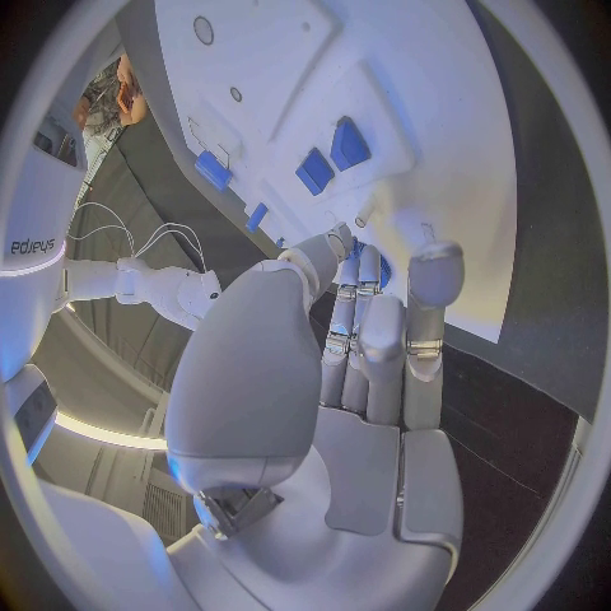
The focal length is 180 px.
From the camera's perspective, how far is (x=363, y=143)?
77 mm

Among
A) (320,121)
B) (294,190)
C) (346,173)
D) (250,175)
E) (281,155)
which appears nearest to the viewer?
(320,121)

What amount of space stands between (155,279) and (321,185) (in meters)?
0.468

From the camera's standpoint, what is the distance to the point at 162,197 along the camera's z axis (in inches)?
30.06

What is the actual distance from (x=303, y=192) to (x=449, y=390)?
634 millimetres

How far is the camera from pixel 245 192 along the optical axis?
0.904ft

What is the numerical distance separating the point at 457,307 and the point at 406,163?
130 mm

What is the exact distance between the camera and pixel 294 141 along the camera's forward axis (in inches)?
4.41

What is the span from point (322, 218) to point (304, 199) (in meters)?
0.027

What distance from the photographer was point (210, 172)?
225 mm

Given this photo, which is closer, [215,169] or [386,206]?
[386,206]

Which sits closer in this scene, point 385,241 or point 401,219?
point 401,219

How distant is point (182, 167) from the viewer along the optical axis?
47.6 centimetres

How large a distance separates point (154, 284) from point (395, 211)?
513 millimetres

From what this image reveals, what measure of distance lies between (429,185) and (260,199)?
0.233m

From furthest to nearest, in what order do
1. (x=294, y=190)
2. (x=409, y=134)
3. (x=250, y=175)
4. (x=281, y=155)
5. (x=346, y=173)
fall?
(x=250, y=175) > (x=294, y=190) > (x=281, y=155) > (x=346, y=173) > (x=409, y=134)

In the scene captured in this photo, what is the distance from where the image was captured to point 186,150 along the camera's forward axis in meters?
0.327

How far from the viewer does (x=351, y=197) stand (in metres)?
0.132

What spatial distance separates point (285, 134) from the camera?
11.3 cm

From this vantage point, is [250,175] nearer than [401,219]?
No

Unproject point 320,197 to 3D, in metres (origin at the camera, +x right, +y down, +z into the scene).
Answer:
(0.011, -0.081, 0.150)

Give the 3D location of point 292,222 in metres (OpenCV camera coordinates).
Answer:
(-0.024, -0.100, 0.245)

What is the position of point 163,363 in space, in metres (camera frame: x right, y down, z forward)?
(-1.090, 0.351, 1.008)
